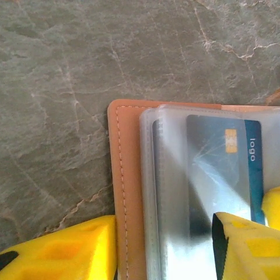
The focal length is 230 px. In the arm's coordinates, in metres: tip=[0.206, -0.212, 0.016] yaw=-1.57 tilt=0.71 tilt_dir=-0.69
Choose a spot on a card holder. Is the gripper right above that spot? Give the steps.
Card holder: at (124, 175)
Going straight down, the gripper lands at: (168, 225)
Offset right in the picture ≈ -0.017 m
Offset up in the picture ≈ 0.021 m
Picture right, in the arm's axes = (cos(yaw), sin(yaw)) = (cos(-1.57), sin(-1.57)) = (0.001, -1.000)
Picture up, in the arm's axes = (-sin(yaw), cos(yaw)) = (1.000, 0.001)
Move = offset right * picture right + offset up * picture up = -0.017 * (0.001, -1.000) + 0.021 * (1.000, 0.001) = (0.021, 0.017) m
Goal = tip + move = (0.206, -0.212) + (0.021, 0.017) = (0.227, -0.195) m
Length of the move = sqrt(0.021^2 + 0.017^2) = 0.027 m
Lined up (within 0.02 m)? 0.027 >= 0.02, so no
